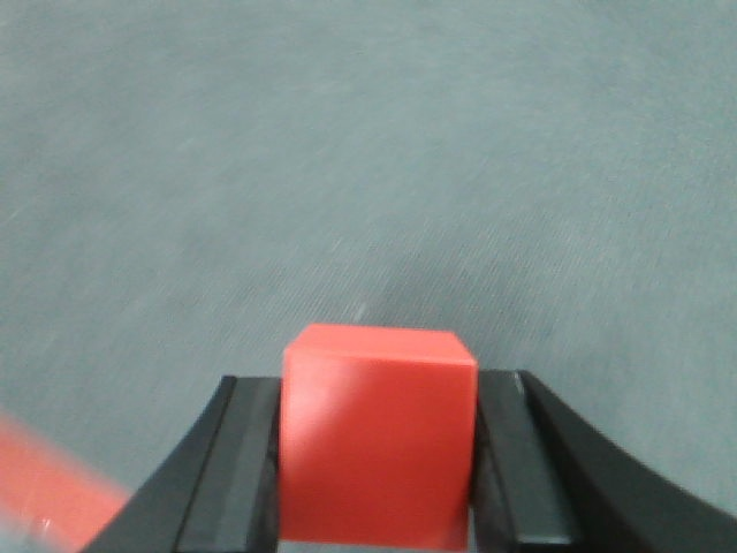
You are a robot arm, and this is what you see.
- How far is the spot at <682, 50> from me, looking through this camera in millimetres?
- 400 mm
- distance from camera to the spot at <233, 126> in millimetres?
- 358 mm
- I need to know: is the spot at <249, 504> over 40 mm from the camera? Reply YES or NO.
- YES
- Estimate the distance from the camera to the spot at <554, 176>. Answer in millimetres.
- 353 mm
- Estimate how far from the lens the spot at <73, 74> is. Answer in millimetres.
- 369 mm
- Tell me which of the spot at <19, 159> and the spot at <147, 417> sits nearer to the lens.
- The spot at <147, 417>
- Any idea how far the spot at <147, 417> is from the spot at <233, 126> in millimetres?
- 180 mm
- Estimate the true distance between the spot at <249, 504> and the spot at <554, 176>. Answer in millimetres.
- 317 mm
